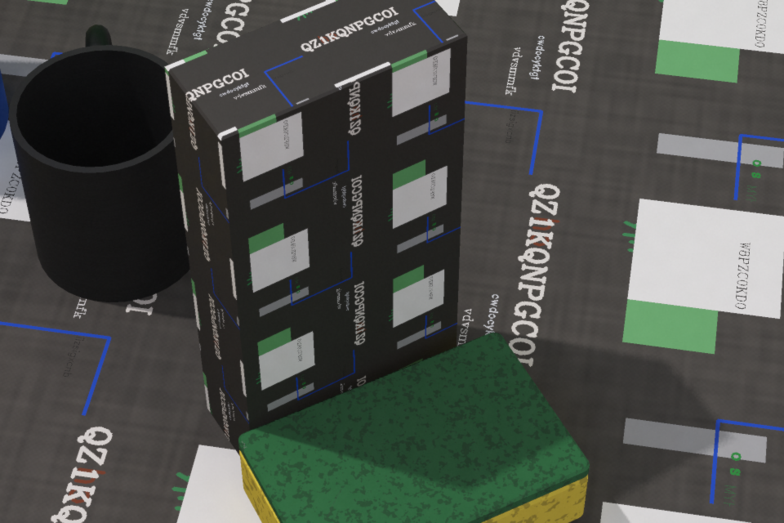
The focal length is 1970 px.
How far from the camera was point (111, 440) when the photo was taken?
756 mm

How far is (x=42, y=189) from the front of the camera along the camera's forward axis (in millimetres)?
759

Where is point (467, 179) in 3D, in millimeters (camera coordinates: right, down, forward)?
(32, -35, 844)

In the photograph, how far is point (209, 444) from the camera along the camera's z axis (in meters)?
0.76

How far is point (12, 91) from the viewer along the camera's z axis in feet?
2.88

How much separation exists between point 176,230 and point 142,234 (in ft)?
0.06

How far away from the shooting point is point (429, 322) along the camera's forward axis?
2.414 ft

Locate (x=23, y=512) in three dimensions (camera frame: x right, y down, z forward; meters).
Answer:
(-0.137, 0.094, 0.735)

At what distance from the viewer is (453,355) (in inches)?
29.14

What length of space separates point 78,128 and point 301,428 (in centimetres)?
17.7

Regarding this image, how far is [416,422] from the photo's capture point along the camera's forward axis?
0.72 meters

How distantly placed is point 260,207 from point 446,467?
131 mm

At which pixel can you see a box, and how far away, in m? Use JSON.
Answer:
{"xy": [321, 201], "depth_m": 0.651}

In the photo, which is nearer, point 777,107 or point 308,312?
point 308,312

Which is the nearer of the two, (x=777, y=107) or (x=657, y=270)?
(x=657, y=270)

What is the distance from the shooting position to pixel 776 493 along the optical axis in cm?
73.9

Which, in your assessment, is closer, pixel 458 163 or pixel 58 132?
pixel 458 163

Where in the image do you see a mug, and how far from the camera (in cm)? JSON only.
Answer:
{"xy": [105, 207], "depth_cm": 75.7}

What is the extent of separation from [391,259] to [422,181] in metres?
0.04
